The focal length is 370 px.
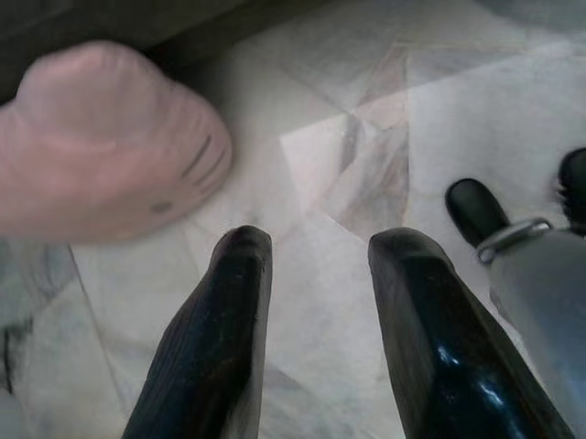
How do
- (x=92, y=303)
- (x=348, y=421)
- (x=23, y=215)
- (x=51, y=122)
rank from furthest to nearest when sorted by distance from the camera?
1. (x=92, y=303)
2. (x=348, y=421)
3. (x=23, y=215)
4. (x=51, y=122)

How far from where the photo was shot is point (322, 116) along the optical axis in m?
0.643

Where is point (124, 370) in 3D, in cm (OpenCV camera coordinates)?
(-36.8, 32.8, 79.7)

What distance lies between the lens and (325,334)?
668 mm

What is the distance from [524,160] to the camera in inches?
22.66

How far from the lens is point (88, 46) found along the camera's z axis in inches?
14.16

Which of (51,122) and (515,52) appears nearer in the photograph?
(51,122)

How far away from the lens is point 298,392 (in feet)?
2.259

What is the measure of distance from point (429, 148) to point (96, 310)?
745mm

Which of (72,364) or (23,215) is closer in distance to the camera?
(23,215)

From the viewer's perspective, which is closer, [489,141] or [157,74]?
[157,74]

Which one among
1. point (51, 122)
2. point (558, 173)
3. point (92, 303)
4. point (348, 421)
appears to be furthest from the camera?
point (92, 303)

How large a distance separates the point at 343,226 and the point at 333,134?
15.9cm

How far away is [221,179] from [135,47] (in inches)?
10.55

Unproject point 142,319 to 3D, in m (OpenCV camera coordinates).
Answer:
(-0.321, 0.211, 0.775)

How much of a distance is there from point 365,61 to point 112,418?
0.910 meters

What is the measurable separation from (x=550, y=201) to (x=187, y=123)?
0.550 metres

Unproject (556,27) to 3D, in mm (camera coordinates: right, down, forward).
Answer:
(391, -287, 557)

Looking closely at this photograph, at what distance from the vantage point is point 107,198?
48.4cm

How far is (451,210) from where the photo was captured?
0.598 meters

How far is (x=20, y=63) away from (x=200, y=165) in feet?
0.776

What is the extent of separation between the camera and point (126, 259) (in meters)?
0.768

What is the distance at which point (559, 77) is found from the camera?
1.836 ft
